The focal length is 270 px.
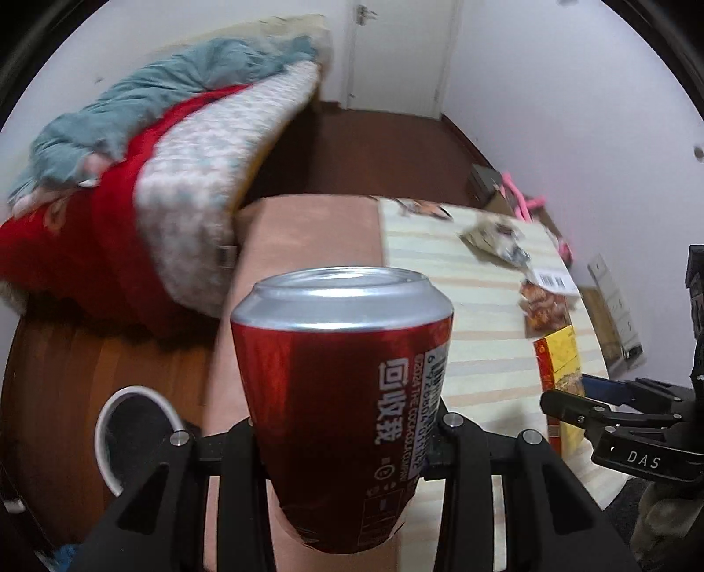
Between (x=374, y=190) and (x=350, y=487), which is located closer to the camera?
(x=350, y=487)

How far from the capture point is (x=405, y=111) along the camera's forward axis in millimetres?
1991

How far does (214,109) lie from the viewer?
2.216ft

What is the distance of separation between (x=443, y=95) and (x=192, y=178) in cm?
240.3

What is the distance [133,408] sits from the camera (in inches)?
15.67

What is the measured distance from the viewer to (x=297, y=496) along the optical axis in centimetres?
6.5

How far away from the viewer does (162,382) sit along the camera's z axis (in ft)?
2.067

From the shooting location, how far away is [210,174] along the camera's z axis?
1.332 ft

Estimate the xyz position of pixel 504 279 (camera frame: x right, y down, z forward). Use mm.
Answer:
(229, -28, 367)

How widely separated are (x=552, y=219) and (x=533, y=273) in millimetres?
932

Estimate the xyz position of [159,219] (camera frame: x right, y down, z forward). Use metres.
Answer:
(-0.372, -0.150, 0.402)

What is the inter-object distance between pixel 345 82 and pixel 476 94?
1.085 metres

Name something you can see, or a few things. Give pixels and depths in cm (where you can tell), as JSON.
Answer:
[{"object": "red soda can", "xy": [343, 396], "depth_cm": 5.5}, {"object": "white-rimmed bin", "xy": [132, 431]}]

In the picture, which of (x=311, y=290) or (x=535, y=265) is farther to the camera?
(x=535, y=265)

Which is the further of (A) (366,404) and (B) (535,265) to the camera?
(B) (535,265)

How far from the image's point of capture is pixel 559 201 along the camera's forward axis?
87.7cm

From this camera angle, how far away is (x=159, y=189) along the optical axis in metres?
0.377

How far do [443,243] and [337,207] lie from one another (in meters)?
0.179
